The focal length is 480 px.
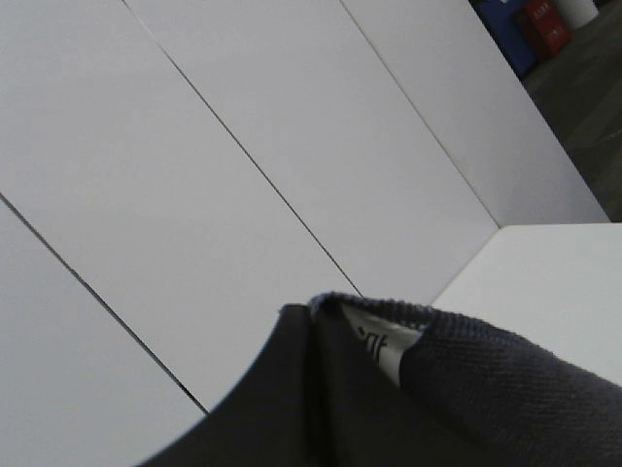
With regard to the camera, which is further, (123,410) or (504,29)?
(504,29)

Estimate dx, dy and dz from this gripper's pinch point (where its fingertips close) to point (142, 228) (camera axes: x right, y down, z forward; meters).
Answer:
(-0.316, -0.001, 0.792)

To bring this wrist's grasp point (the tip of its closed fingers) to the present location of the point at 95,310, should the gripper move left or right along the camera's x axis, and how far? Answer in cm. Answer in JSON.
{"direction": "left", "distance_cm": 38.5}

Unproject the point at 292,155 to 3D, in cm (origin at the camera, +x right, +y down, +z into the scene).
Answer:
(-3.8, -12.6, 106.0)

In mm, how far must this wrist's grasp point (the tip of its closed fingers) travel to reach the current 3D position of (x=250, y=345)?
913

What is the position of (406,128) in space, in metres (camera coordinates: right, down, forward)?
(0.245, -0.208, 1.203)

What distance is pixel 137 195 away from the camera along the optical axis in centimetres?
91.1

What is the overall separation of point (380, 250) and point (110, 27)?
731 millimetres

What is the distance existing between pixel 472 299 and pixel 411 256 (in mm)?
170

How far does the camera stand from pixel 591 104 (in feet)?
12.117

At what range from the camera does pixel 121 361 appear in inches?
34.84

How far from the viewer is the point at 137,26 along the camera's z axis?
0.927 m

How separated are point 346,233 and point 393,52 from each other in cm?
47.9

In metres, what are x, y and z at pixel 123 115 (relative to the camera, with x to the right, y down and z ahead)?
(-0.347, -0.181, 0.904)

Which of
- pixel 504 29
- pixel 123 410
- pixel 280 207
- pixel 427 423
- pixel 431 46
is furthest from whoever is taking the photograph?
pixel 504 29

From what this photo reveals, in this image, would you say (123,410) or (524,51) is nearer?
(123,410)

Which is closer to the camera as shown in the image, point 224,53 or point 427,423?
point 427,423

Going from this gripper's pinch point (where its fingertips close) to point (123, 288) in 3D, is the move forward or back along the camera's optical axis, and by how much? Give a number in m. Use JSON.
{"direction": "forward", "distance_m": 0.773}

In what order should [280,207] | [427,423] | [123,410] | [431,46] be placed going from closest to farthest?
[427,423] → [123,410] → [280,207] → [431,46]

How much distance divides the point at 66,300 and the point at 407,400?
901 mm

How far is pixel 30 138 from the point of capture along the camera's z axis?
32.84 inches

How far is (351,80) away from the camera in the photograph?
1.139 m

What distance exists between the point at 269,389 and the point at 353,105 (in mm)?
1102

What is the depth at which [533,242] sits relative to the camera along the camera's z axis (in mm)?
1118

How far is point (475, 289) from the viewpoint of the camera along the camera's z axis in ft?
3.661

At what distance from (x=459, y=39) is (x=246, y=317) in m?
0.946

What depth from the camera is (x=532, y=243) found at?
111.7cm
